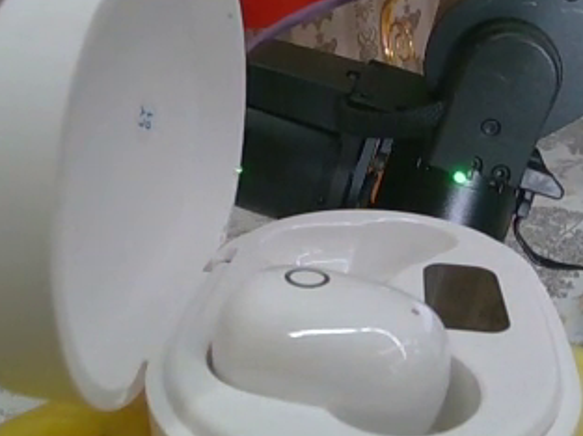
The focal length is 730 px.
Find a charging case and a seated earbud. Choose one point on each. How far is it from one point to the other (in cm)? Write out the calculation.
Charging case: at (501, 422), depth: about 5.5 cm
Seated earbud: at (325, 354), depth: about 5.7 cm
Offset across the image: about 1.4 cm
Depth offset = 5.7 - 5.5 = 0.2 cm
Distance = sqrt(offset across the image^2 + depth offset^2) = sqrt(1.4^2 + 0.2^2) = 1.4 cm
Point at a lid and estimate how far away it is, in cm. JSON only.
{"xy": [94, 215], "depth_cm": 6.6}
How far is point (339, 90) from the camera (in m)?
0.274
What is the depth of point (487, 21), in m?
0.246
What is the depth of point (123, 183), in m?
0.073
